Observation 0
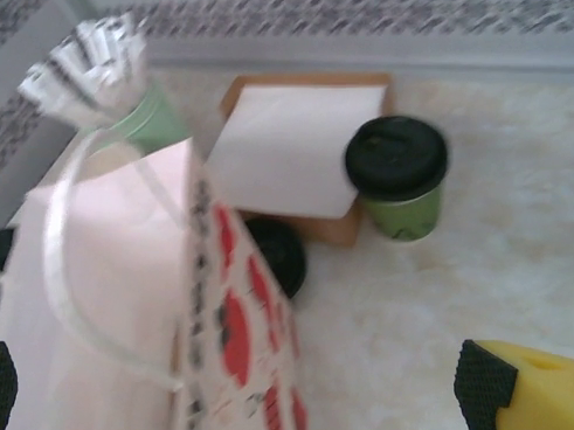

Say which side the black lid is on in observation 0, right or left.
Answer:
right
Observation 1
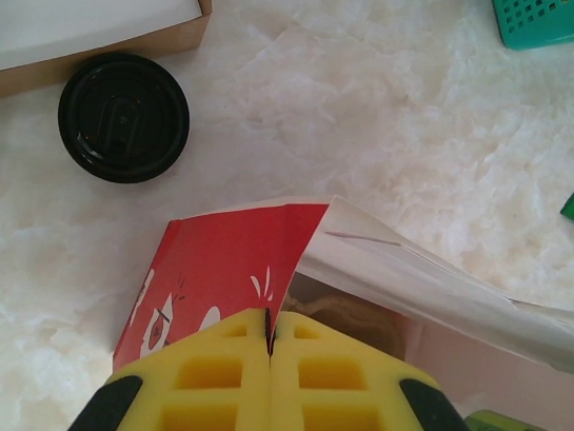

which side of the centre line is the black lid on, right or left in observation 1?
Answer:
left
